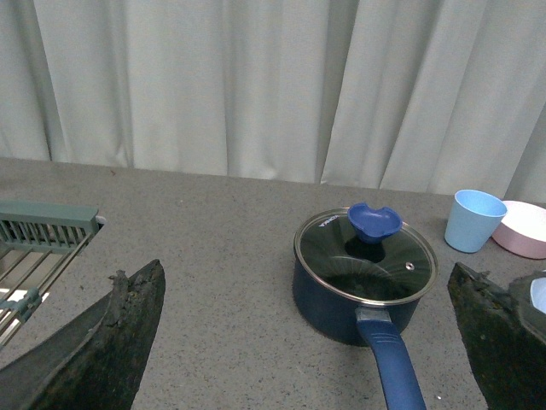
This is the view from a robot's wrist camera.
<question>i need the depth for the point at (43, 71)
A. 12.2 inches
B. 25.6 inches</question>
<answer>B.</answer>
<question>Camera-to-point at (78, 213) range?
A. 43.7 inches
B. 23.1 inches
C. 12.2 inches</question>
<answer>B.</answer>
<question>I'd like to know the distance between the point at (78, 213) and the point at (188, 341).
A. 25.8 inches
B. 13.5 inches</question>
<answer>B.</answer>
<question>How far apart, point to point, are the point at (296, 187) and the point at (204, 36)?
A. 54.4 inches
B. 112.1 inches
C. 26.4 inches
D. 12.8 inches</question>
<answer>D.</answer>
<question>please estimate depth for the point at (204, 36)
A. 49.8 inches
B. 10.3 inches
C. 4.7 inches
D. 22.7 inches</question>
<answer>D.</answer>
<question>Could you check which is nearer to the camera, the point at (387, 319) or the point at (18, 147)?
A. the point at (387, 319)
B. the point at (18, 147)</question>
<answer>A.</answer>
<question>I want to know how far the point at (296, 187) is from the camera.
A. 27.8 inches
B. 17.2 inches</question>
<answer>A.</answer>
